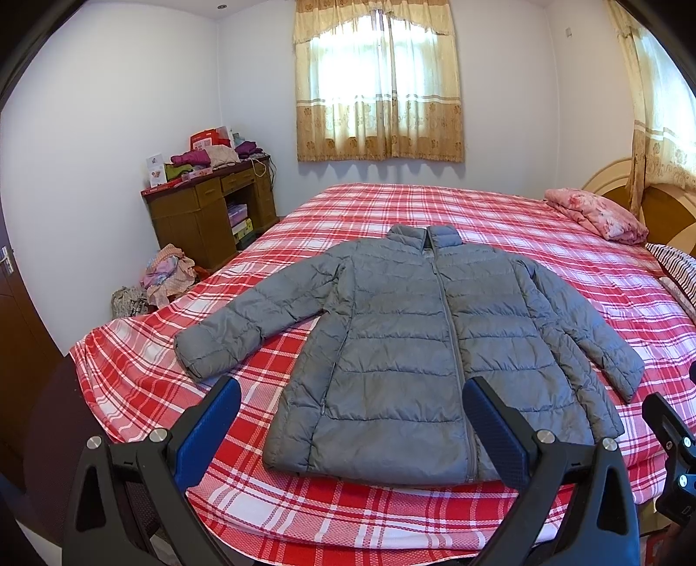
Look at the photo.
- farther from camera: the brown desk at column 209, row 213 or the bed at column 544, row 244?
- the brown desk
- Hey, which is nearer the camera, pixel column 420, row 381 or pixel column 222, row 107?
- pixel column 420, row 381
- Say whether pixel column 389, row 146 sits closer to the lens than pixel column 432, row 297 does.
- no
- What's the depth to pixel column 414, row 182? Measure in metres.
- ~2.27 m
- Pixel column 307, row 157 is how far from the camera? Measure in metres.
- ~2.25 m
